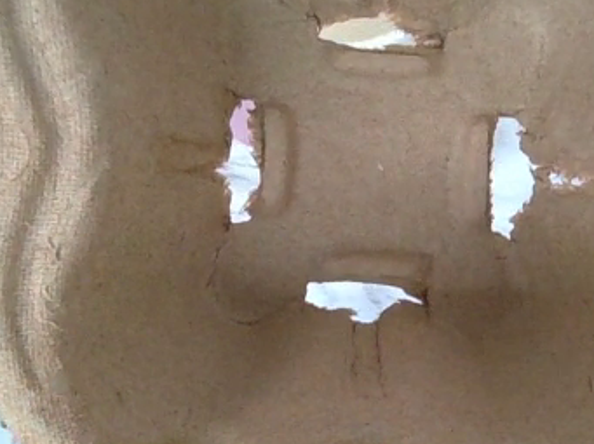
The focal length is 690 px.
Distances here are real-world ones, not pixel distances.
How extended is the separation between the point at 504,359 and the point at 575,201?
0.086ft

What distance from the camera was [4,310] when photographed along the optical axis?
0.09 metres

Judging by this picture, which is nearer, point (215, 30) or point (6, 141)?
point (6, 141)

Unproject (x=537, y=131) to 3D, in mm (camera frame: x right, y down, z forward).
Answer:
(37, -14, 104)

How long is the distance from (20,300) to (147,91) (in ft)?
0.11

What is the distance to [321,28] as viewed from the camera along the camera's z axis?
0.11 m

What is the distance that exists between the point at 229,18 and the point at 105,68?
24 millimetres

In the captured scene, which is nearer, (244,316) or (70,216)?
(70,216)

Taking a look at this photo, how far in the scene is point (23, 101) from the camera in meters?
0.09

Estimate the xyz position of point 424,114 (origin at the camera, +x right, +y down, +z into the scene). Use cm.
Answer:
(2.1, -1.8, 11.2)

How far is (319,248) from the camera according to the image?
116 millimetres

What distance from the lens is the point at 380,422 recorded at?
87mm

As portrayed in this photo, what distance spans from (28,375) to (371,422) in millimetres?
43

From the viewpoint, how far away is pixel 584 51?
0.316ft

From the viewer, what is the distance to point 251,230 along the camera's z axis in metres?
0.12

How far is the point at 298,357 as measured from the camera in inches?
4.12
